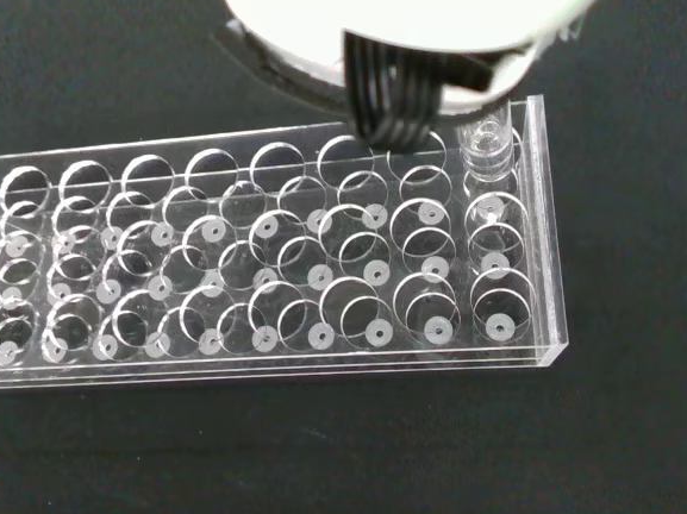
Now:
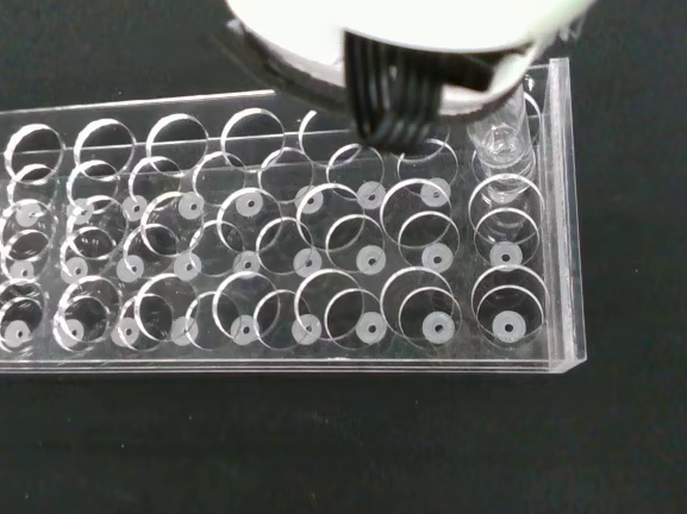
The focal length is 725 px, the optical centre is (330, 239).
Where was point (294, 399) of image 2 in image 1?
[296, 410]
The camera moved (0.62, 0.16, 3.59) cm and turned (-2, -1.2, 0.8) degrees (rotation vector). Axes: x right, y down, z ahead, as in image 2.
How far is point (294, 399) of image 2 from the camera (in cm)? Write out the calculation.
In image 1: (296, 410)
Lens distortion: small
Without the rotation = (296, 410) rotated by (2, 1.2, -0.8) degrees = (314, 384)
Parallax in x = 314 − 294 = 20 px
Pixels from centre = 314 − 330 = -16 px
Depth = (focal length × move right − pixels from centre × move ahead) / parallax = (725 × 0.62 − (-16) × 3.59) / 20 = (449.5 − (-57.44)) / 20 = 506.94 / 20 = 25.3 cm
